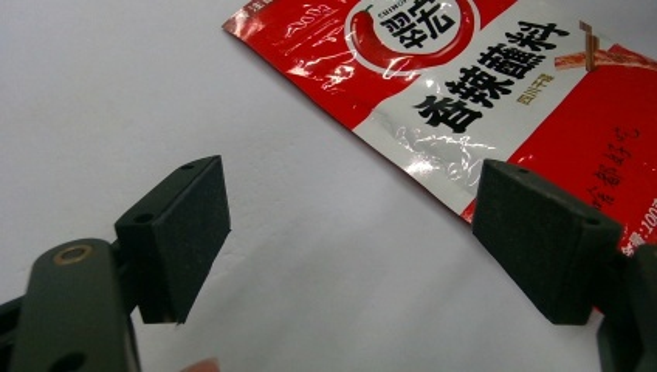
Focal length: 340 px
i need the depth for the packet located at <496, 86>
Estimated at 161 millimeters.
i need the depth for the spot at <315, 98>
Estimated at 161 millimeters.
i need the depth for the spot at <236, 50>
Estimated at 181 millimeters.
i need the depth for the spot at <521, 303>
Estimated at 122 millimeters.
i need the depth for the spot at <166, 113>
Estimated at 158 millimeters.
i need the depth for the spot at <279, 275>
Estimated at 124 millimeters.
